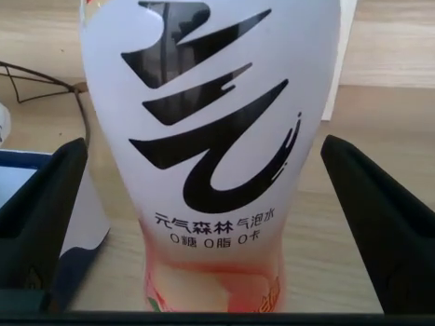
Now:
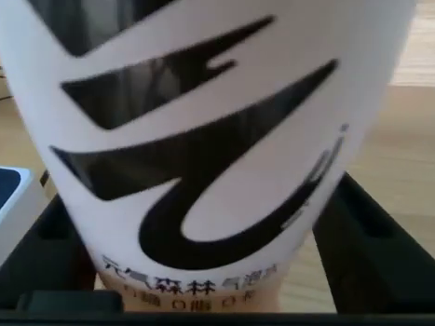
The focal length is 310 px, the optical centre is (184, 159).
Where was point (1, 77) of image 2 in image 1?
[30, 79]
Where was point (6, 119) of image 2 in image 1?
[33, 118]
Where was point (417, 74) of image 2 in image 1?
[418, 76]
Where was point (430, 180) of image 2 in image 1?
[424, 172]
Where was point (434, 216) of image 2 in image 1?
[425, 203]
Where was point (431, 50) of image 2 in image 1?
[431, 54]
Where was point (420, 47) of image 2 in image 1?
[420, 50]
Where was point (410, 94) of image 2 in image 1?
[410, 95]
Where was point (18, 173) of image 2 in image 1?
hidden
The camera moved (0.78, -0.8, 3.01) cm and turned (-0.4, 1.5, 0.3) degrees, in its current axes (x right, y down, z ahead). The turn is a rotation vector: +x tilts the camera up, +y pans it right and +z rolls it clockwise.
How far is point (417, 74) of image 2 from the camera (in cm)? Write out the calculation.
Match in image 1: (418, 76)
Lens distortion: small
Without the rotation = (418, 76) rotated by (0.4, -1.5, -0.3) degrees = (405, 74)
Parallax in x = 405 - 417 = -12 px
Pixels from centre = 405 - 184 = 221 px
Depth = (focal length * move right - pixels from centre * move ahead) / parallax = (310 * 0.78 - 221 * 3.01) / (-12) = (241.8 - 665.21) / (-12) = -423.41 / (-12) = 35.3 cm
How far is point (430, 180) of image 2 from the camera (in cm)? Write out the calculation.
Match in image 1: (424, 172)
Lens distortion: small
Without the rotation = (424, 172) rotated by (0.4, -1.5, -0.3) degrees = (411, 168)
Parallax in x = 411 - 430 = -19 px
Pixels from centre = 411 - 184 = 227 px
Depth = (focal length * move right - pixels from centre * move ahead) / parallax = (310 * 0.78 - 227 * 3.01) / (-19) = (241.8 - 683.27) / (-19) = -441.47 / (-19) = 23.2 cm
